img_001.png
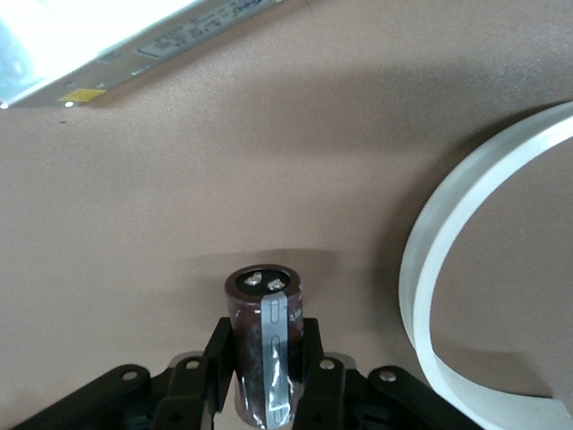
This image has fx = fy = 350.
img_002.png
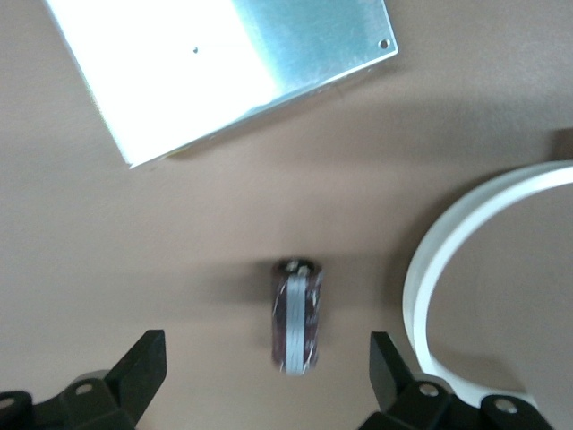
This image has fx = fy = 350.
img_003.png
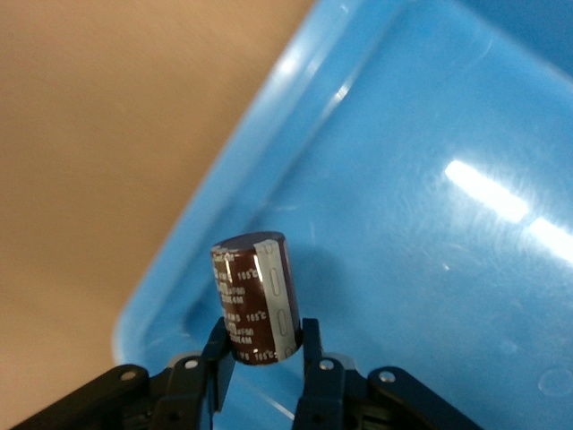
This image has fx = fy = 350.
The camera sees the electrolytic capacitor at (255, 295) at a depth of 12.1 cm.
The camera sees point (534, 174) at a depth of 15.5 cm.
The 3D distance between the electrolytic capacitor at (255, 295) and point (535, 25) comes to 15.3 cm.
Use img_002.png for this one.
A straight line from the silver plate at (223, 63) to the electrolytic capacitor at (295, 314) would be 13.0 cm long.
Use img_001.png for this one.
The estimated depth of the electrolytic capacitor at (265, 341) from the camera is 12.5 cm.
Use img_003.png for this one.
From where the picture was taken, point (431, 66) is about 15.4 cm away.
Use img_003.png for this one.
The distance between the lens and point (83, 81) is 18.3 cm.
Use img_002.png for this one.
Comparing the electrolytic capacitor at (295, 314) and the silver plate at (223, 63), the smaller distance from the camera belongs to the silver plate.
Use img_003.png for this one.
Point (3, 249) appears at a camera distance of 21.2 cm.
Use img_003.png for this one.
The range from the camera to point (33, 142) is 19.4 cm.
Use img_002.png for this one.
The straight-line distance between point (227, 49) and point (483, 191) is 14.6 cm.
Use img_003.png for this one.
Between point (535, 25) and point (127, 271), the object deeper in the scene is point (127, 271).
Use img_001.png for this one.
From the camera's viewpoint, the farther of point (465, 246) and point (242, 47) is point (465, 246).
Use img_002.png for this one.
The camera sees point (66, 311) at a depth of 23.1 cm.
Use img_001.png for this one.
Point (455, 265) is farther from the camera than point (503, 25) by 3.2 cm.
